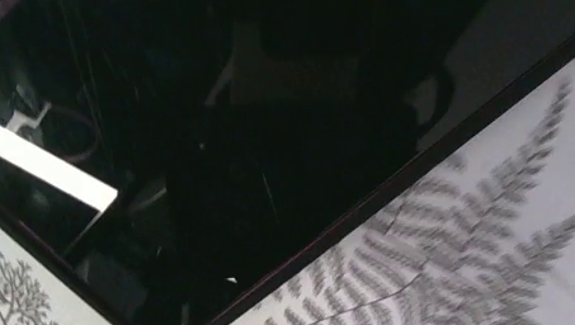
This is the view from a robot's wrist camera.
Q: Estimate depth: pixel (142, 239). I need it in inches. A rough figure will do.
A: Roughly 5 in from the viewpoint.
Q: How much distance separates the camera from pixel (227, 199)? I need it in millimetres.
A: Around 119 mm.
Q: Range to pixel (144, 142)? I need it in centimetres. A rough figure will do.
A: It's 12 cm away.
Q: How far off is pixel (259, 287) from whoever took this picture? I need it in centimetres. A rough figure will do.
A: Approximately 12 cm.
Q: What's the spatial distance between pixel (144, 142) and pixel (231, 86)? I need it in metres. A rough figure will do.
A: About 0.02 m apart.
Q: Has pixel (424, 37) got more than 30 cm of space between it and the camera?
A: No.
